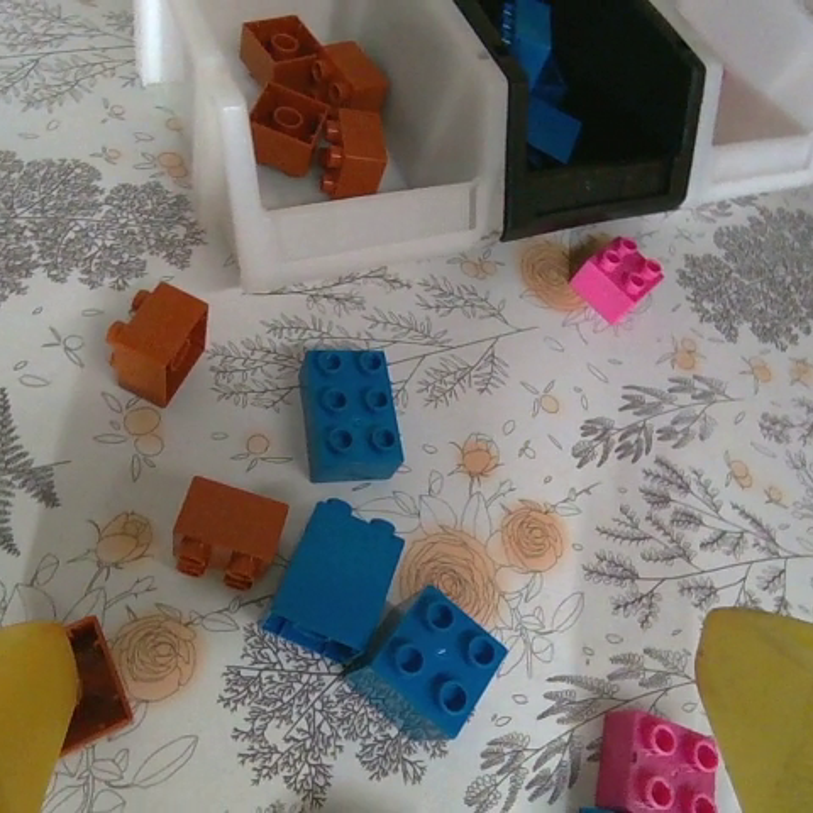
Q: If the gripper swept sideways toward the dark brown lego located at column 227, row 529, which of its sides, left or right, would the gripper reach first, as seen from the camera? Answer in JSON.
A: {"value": "right"}
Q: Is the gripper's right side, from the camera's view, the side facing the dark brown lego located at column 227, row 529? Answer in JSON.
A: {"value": "no"}
